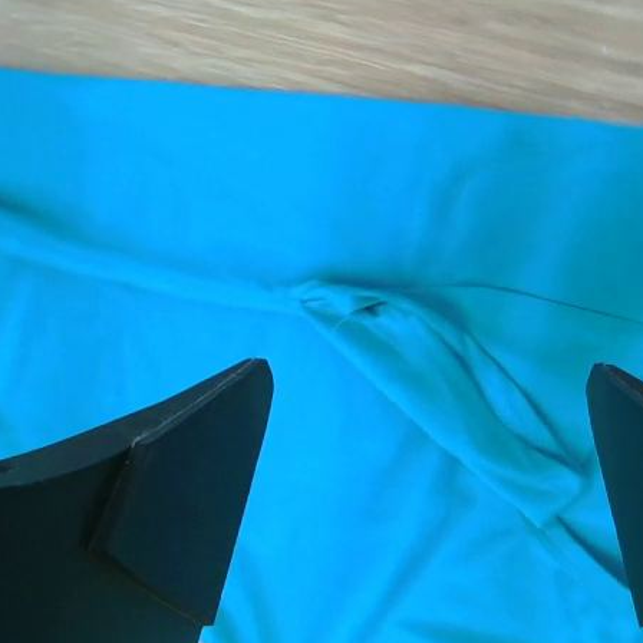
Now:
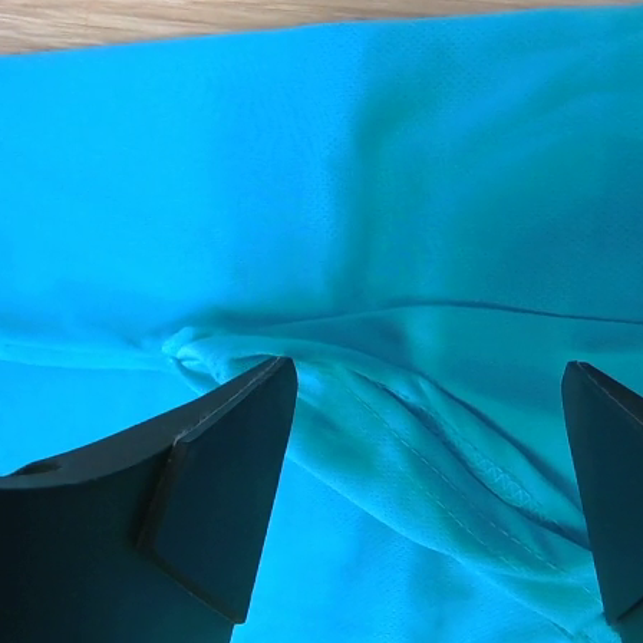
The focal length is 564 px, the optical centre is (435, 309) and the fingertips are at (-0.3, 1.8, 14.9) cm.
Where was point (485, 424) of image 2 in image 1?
[502, 372]
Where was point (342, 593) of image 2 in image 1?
[380, 485]
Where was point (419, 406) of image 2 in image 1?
[464, 354]
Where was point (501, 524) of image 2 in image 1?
[503, 443]
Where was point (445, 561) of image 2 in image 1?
[459, 468]
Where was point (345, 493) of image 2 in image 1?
[404, 404]
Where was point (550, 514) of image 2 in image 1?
[537, 440]
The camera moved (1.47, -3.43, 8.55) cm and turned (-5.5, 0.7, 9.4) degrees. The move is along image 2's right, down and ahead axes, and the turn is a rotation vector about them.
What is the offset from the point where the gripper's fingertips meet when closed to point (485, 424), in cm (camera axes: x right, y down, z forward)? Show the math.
Same point in image 1: (502, 372)
Lens distortion: small
With the camera's turn undone = (502, 372) rotated by (5.5, -0.7, -9.4) degrees = (500, 307)
Disparity in y = 307 - 424 = -117 px
Pixels from centre = 307 - 309 = -2 px
Depth = (focal length * move down - pixels from centre * move ahead) / disparity = (564 * (-3.43) - (-2) * 8.55) / (-117) = (-1934.52 - (-17.1)) / (-117) = -1917.42 / (-117) = 16.4 cm
Right of the camera = (x - centre x) * depth / focal length = (485 - 435) * 16.4 / 564 = 1.5 cm
Down from the camera = (y - centre y) * depth / focal length = (424 - 309) * 16.4 / 564 = 3.3 cm
Offset = (right, down, depth) - fingertips = (1.5, 3.3, 16.4) - (-0.3, 1.8, 14.9) = (1.8, 1.5, 1.5) cm
If I closed now, would that point be between the fingertips? no
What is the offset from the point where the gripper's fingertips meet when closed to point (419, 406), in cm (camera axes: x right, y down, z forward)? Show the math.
Same point in image 1: (464, 354)
Lens distortion: small
With the camera's turn undone = (464, 354) rotated by (5.5, -0.7, -9.4) degrees = (460, 295)
Disparity in y = 295 - 406 = -111 px
Pixels from centre = 295 - 309 = -14 px
Depth = (focal length * move down - pixels from centre * move ahead) / disparity = (564 * (-3.43) - (-14) * 8.55) / (-111) = (-1934.52 - (-119.7)) / (-111) = -1814.82 / (-111) = 16.3 cm
Right of the camera = (x - centre x) * depth / focal length = (419 - 435) * 16.3 / 564 = -0.5 cm
Down from the camera = (y - centre y) * depth / focal length = (406 - 309) * 16.3 / 564 = 2.8 cm
Offset = (right, down, depth) - fingertips = (-0.5, 2.8, 16.3) - (-0.3, 1.8, 14.9) = (-0.2, 1.0, 1.4) cm
If I closed now, would that point be between the fingertips? maybe
